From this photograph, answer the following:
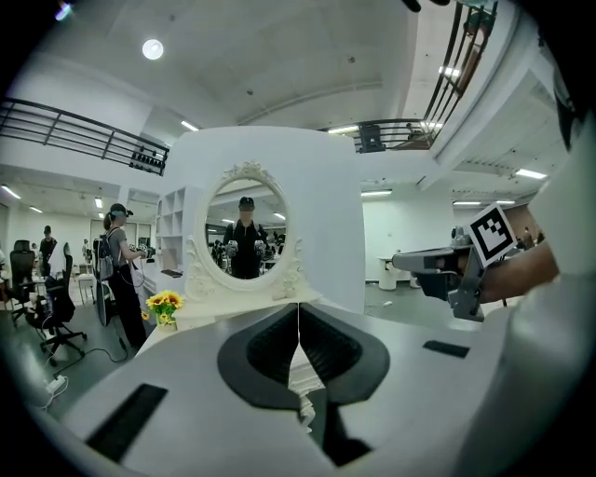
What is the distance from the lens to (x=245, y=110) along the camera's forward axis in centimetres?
372.7

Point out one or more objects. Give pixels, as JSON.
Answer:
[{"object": "mirror", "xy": [245, 231]}]

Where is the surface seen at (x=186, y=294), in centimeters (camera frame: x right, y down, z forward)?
(-53.7, 27.9, 55.0)

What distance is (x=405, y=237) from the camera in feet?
10.484

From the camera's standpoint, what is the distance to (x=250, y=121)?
422.5 centimetres

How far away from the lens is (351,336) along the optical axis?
60 mm

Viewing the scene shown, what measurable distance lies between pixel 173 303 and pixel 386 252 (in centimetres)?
409.2

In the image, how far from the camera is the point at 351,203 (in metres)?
1.020

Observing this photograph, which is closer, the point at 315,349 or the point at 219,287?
the point at 315,349

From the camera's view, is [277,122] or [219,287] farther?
[277,122]

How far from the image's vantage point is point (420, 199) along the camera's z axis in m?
3.077

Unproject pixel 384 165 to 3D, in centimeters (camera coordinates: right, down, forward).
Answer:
(180.8, -151.2, 248.1)

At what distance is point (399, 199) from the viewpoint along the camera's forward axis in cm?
330.5

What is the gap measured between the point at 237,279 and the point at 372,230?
370.0cm

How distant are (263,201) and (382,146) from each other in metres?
3.118

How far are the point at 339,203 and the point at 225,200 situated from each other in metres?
0.791

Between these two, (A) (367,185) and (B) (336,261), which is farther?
(A) (367,185)

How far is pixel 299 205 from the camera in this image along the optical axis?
1.125 meters
